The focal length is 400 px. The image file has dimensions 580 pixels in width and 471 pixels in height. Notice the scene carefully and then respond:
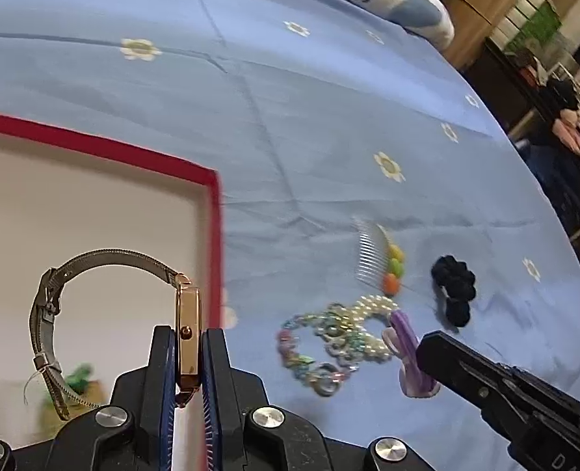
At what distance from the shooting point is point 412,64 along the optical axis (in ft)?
2.893

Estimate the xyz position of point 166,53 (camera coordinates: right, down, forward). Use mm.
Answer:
(-129, -205, 399)

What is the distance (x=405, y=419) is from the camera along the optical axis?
0.287 meters

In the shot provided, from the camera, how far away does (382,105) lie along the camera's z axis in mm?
610

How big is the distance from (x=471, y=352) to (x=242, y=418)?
134 mm

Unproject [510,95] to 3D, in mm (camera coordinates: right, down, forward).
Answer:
(1225, -713, 1829)

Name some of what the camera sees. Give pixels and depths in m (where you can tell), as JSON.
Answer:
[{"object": "red-rimmed white tray", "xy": [215, 226], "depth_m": 0.271}, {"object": "rose-gold watch", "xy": [187, 317], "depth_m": 0.117}, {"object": "pale beaded bracelet", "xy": [313, 350]}]

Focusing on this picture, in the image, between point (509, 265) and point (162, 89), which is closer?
point (162, 89)

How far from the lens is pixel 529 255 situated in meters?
0.620

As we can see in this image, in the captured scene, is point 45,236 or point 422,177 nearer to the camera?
point 45,236

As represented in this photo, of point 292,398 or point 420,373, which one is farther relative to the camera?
point 292,398

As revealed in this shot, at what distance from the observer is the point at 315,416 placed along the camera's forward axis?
0.251m

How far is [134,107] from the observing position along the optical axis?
327 millimetres

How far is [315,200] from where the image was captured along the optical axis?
0.379 m

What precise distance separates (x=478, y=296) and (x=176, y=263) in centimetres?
36.4

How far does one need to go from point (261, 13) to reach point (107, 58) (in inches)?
13.59

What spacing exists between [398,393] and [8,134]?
36.3 centimetres

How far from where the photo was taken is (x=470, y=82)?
1.995 m
